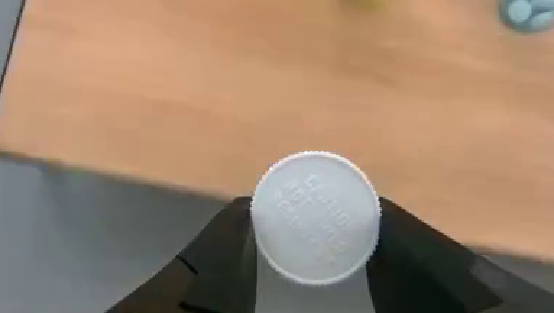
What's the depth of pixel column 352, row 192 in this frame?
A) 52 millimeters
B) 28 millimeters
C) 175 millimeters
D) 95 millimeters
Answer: D
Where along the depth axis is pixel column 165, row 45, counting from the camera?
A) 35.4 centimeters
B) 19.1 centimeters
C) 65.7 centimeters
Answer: B
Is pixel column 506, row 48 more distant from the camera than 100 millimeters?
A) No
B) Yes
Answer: B
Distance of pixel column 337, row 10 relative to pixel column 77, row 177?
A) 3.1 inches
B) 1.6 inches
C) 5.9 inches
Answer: C
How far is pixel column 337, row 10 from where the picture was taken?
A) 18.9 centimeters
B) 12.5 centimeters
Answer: A
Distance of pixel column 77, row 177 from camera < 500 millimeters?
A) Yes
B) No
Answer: A
